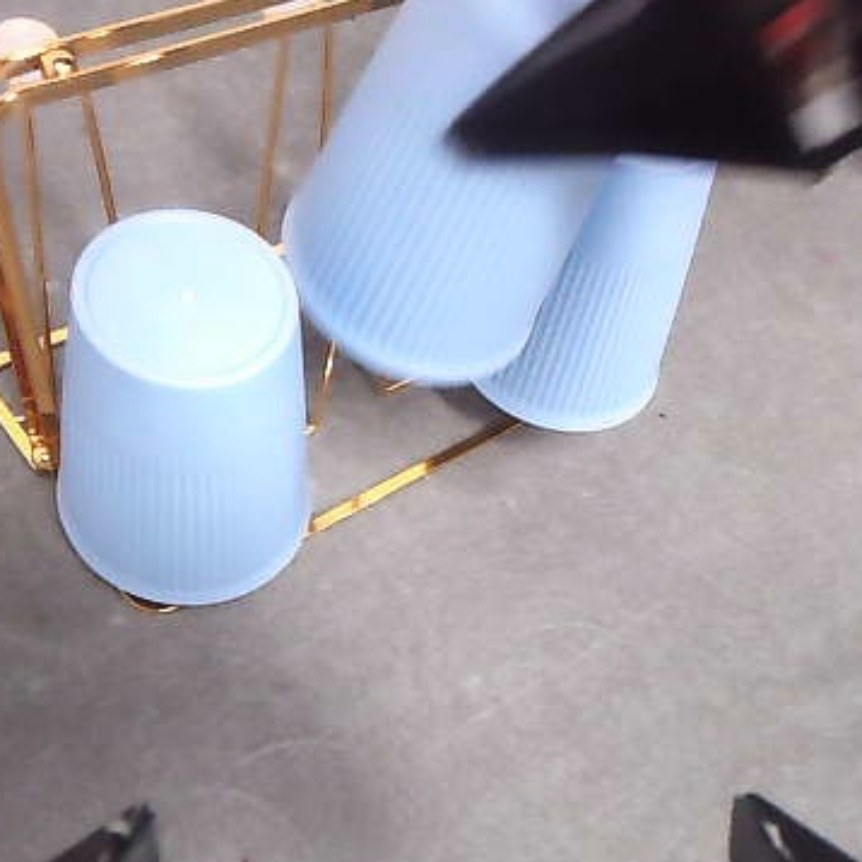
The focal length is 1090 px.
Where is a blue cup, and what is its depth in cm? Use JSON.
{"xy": [184, 492], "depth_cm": 30.6}
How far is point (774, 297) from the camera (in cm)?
53.6
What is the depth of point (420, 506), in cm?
44.1
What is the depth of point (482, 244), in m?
0.297
